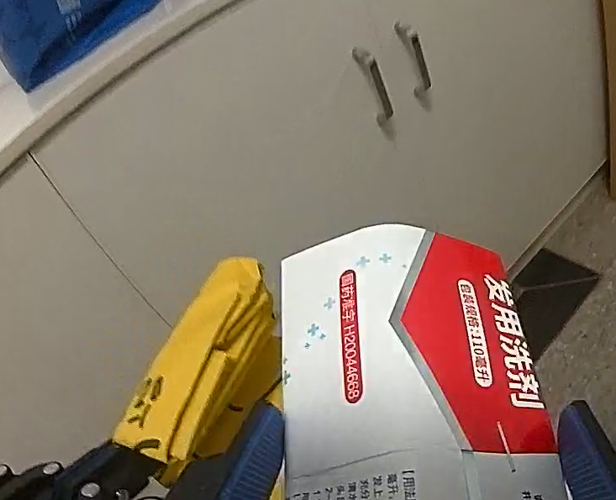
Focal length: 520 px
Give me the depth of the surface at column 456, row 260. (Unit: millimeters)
About 137 millimeters
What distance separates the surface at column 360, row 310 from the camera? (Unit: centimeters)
About 12.7 centimeters
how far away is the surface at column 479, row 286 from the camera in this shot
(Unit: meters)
About 0.133 meters
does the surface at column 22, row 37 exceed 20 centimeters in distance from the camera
Yep
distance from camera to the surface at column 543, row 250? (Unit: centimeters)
About 104.2 centimeters
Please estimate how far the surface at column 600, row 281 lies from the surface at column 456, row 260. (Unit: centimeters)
About 96.4 centimeters
